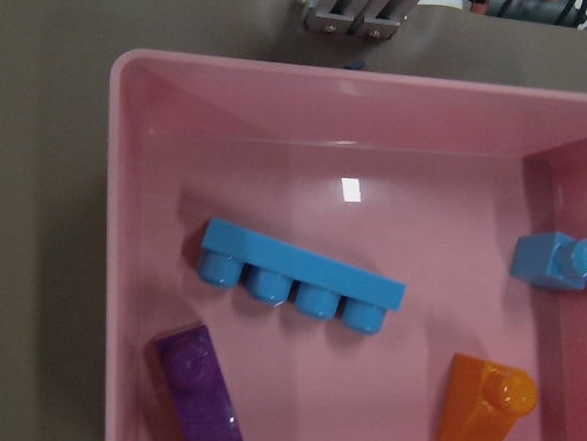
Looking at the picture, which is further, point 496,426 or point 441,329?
point 441,329

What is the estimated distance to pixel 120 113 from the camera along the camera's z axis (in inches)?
10.11

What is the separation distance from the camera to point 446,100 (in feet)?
1.027

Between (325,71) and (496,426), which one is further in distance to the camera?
(496,426)

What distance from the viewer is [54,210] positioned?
33.3 centimetres

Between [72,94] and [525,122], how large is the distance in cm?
28.3

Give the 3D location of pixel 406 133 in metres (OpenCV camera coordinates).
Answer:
(0.074, -0.057, 0.365)

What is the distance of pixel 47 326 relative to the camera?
323 millimetres

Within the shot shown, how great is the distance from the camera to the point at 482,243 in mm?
399

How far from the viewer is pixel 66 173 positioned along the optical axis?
1.108 feet

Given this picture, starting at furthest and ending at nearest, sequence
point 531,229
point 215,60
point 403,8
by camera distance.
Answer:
point 531,229, point 403,8, point 215,60

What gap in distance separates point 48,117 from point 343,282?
0.209 meters

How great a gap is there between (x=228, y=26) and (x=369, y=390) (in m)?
0.264

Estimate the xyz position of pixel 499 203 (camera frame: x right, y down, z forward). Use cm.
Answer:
(15.1, -1.2, 40.7)

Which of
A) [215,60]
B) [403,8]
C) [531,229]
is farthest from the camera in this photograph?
[531,229]

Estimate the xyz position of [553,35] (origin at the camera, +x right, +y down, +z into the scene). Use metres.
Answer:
(0.205, -0.145, 0.441)

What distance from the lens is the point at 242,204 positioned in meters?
0.362

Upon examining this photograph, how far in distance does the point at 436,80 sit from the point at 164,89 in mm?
144

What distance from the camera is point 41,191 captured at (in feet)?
1.093

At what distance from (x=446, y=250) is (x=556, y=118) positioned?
111mm

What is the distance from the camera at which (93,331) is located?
32.9cm

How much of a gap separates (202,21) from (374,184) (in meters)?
0.160

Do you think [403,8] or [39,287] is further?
[403,8]
